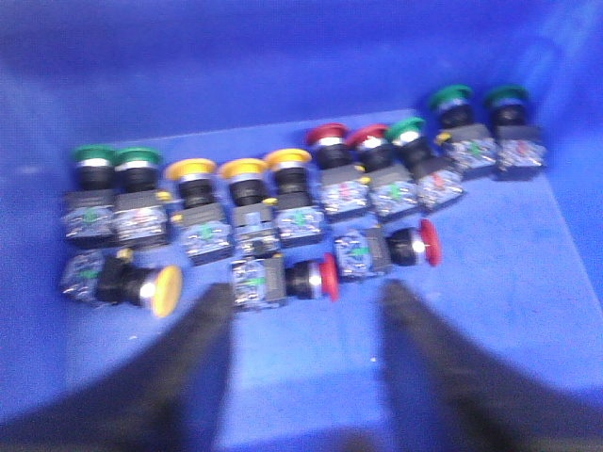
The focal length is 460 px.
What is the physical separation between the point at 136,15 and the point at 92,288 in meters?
0.19

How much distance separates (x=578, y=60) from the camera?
1.132 feet

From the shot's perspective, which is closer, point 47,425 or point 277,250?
point 47,425

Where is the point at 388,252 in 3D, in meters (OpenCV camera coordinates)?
(0.065, 0.036, 0.349)

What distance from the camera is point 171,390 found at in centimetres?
7.0

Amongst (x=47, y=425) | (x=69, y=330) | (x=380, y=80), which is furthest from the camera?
(x=380, y=80)

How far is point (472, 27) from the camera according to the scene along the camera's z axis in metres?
0.34

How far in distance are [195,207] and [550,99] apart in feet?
0.98

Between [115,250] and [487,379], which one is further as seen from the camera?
[115,250]

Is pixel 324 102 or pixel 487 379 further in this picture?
pixel 324 102

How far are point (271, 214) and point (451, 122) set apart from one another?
0.17 m

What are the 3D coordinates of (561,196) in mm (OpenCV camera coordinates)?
(214, -7, 385)

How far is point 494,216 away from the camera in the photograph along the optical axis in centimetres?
38.8

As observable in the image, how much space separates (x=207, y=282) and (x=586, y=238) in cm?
29.8

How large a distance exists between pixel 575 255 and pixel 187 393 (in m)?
0.38

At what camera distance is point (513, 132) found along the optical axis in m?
0.39

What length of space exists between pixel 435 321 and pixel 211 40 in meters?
0.27

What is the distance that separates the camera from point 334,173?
372 mm

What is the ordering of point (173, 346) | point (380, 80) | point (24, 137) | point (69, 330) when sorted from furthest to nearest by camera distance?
point (380, 80) → point (69, 330) → point (24, 137) → point (173, 346)

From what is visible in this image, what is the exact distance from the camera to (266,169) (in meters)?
0.38

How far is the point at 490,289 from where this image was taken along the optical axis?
1.192 feet

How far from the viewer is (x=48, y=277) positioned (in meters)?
0.32

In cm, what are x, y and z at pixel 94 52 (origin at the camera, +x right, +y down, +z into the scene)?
(-13.8, -10.1, 30.9)
